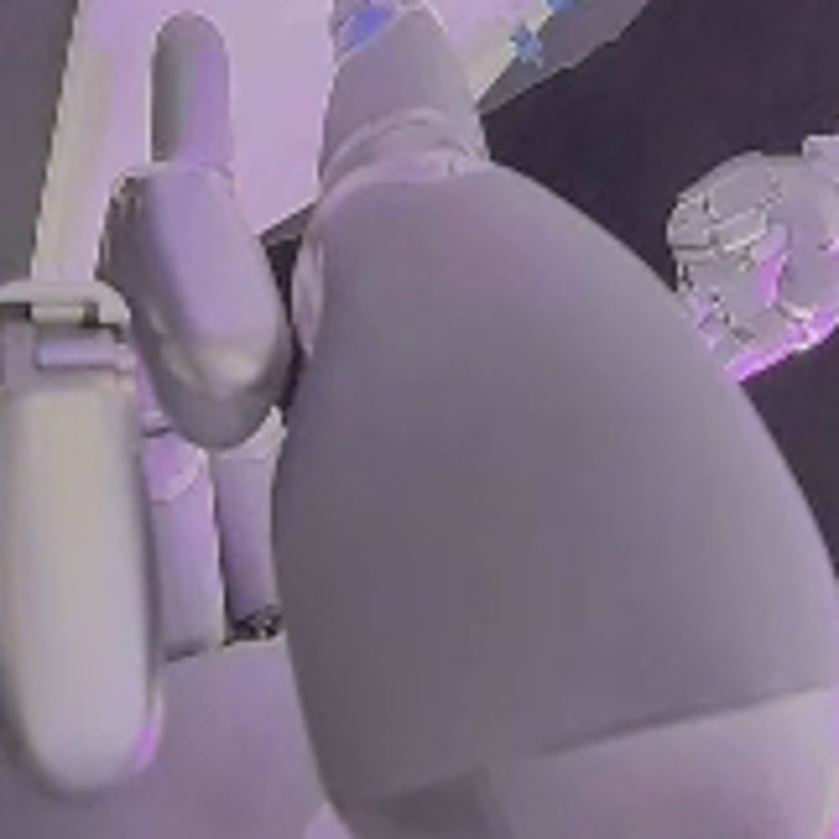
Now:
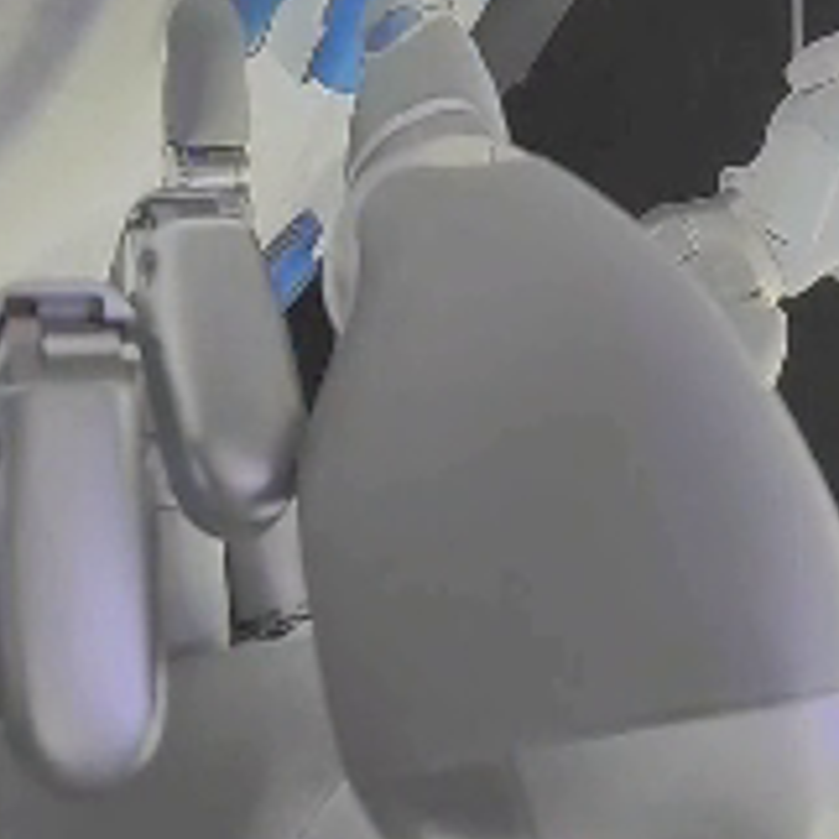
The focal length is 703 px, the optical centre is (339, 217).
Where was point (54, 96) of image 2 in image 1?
out of view
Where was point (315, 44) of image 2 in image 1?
out of view
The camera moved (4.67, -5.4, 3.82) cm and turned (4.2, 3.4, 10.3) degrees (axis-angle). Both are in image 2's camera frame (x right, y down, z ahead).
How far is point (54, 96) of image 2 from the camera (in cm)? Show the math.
In image 1: out of view, so can't triangulate
Depth ~ 13.6 cm
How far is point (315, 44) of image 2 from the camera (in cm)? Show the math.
In image 1: out of view, so can't triangulate
Depth ~ 17.9 cm
